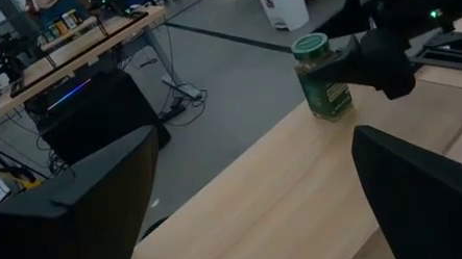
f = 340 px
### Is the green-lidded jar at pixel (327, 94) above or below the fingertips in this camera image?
above

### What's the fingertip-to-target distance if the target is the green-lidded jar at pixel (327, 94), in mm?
323 mm

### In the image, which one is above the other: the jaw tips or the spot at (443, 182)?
the jaw tips

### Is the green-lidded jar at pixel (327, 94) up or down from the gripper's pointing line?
down

